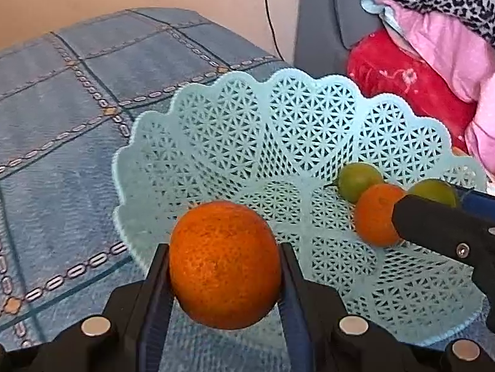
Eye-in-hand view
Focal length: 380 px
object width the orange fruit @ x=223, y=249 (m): 0.031
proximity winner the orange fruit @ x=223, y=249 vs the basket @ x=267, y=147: orange fruit
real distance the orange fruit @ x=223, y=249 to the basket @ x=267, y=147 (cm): 18.0
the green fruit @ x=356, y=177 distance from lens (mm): 232
